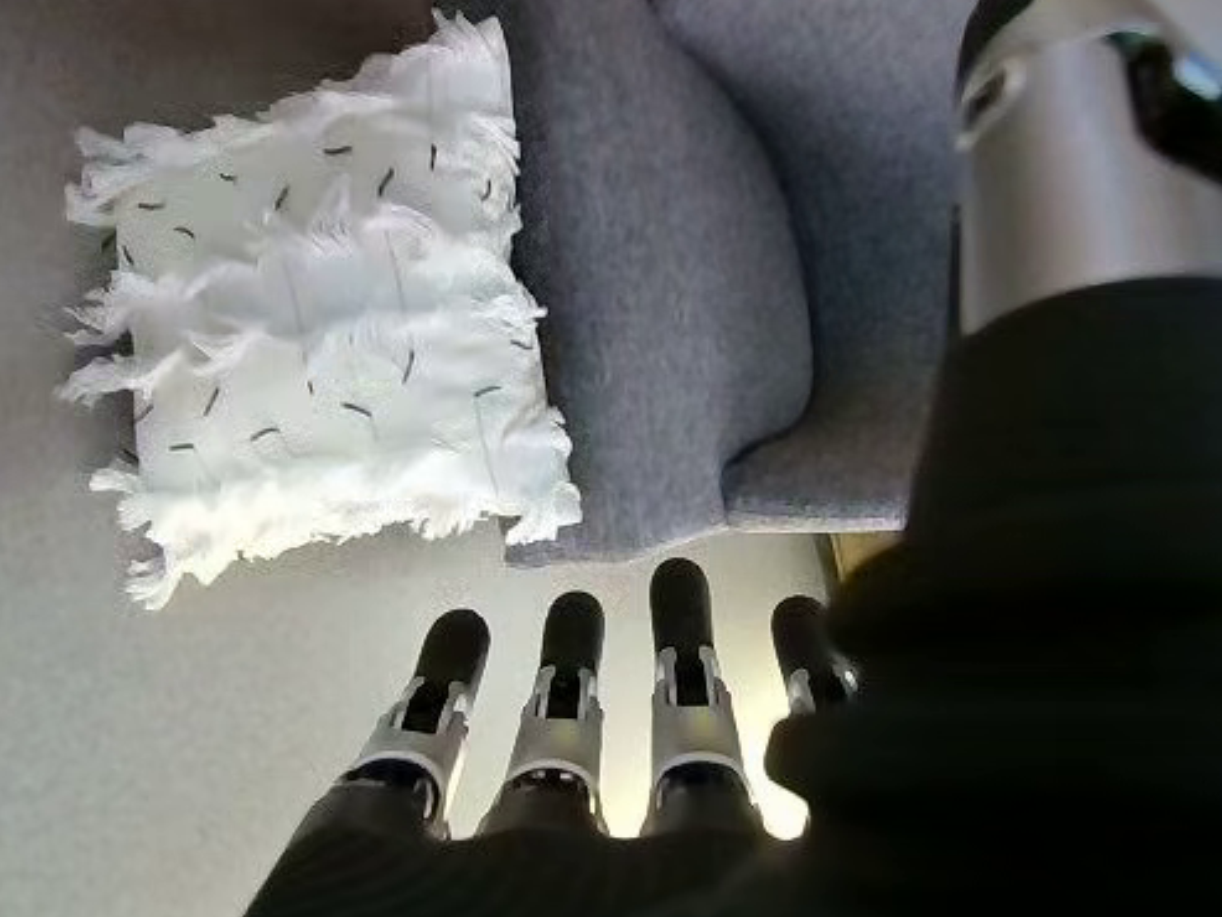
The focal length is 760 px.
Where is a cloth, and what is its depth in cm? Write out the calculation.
Pixel: (328, 318)
Endpoints: (265, 114), (339, 536)
Size in pixels = sqrt((339 - 265)^2 + (536 - 114)^2) = 428 px
True size ≈ 32.1 cm
Distance = focal length * true size / size in pixels = 760 * 32.1 / 428 = 57.0 cm
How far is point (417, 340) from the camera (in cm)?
54.1
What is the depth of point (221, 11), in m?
0.799
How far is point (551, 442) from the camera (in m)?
0.586
